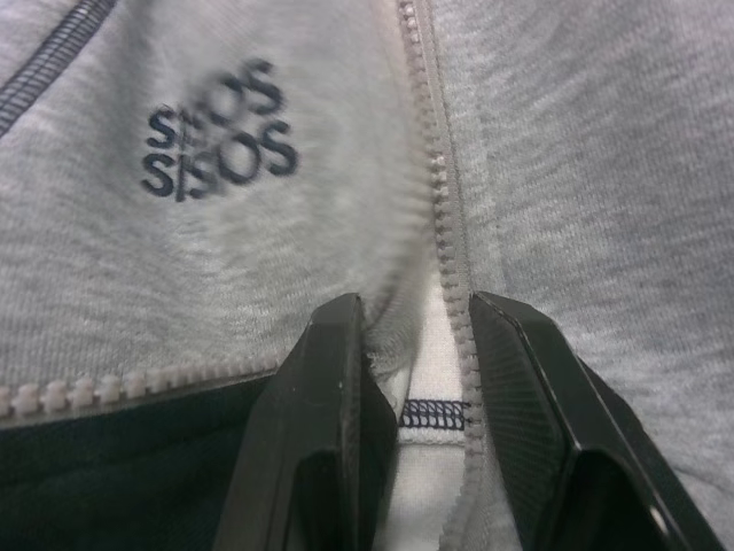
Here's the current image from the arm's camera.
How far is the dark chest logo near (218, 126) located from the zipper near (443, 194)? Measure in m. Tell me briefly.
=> Around 0.054m, point to point.
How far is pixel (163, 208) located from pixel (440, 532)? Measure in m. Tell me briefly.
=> Around 0.087m, point to point.
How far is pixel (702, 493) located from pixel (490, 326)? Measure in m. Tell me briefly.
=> Around 0.047m, point to point.
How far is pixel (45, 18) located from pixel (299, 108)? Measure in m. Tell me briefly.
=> Around 0.058m, point to point.
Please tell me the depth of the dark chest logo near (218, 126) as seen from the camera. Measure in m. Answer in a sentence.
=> That's 0.104m.
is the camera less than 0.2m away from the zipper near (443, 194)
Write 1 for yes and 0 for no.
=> 1
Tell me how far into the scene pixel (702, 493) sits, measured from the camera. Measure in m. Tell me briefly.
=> 0.079m or so.
